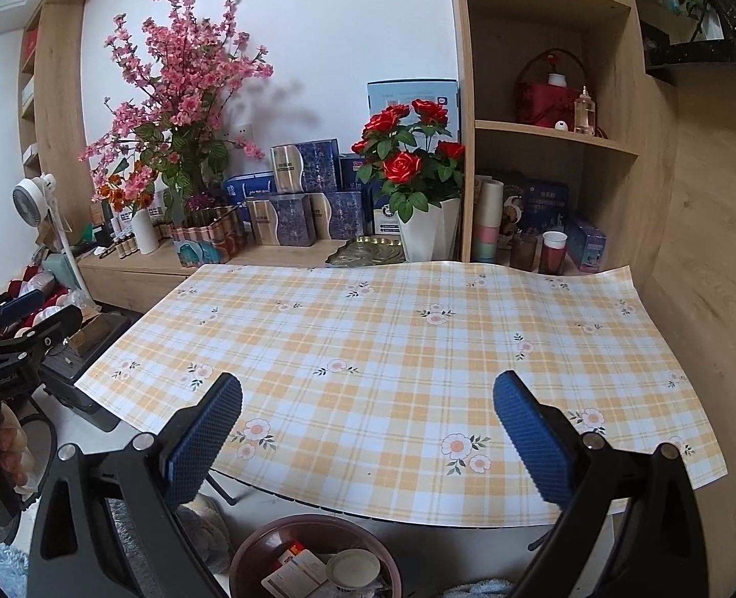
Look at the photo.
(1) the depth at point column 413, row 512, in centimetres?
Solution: The camera is 29 cm from point column 413, row 512.
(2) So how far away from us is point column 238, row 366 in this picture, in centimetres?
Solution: I'd say 51 cm.
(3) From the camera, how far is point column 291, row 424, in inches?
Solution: Approximately 16 in.
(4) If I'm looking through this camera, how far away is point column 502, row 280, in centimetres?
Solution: Its depth is about 68 cm.
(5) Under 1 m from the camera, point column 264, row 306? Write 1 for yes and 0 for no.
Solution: 1
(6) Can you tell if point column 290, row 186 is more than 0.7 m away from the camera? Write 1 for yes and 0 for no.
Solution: 1
